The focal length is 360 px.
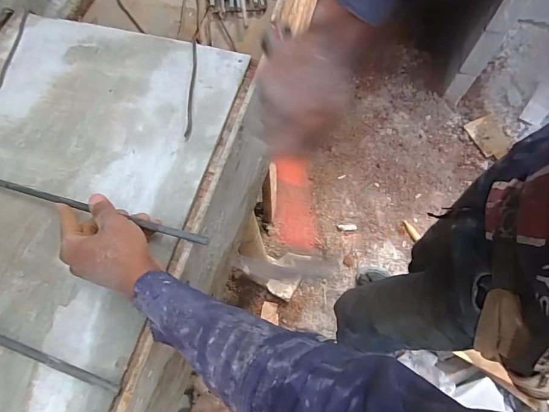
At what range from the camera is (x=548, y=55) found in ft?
5.142

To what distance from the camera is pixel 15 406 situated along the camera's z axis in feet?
1.201

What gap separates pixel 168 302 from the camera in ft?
1.035

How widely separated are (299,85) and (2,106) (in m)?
0.464

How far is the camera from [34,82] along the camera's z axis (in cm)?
53.3

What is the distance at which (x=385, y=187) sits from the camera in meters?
1.394

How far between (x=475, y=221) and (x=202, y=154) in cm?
40.8

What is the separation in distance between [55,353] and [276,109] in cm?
35.7

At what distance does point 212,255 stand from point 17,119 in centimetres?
35.1

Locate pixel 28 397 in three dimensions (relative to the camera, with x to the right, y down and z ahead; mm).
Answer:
(-261, 203, 369)

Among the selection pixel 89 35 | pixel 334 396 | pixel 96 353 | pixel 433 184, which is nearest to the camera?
pixel 334 396

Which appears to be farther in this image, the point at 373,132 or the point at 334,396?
the point at 373,132

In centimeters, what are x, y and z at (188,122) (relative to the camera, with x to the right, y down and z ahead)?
(-11.9, -11.5, 49.0)

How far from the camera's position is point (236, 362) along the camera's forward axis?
0.275 m

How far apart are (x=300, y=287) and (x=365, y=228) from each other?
1.073 feet

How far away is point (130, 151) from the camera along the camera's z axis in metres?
0.483

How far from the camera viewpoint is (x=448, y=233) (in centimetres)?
58.4

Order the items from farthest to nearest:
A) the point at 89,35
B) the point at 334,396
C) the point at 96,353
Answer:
the point at 89,35
the point at 96,353
the point at 334,396

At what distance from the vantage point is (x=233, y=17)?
71.3 centimetres

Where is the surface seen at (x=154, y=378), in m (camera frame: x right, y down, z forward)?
(-0.133, 0.191, 0.392)

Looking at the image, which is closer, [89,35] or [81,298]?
[81,298]

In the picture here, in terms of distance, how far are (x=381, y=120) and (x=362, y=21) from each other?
4.075 ft

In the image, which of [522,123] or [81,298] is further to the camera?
[522,123]
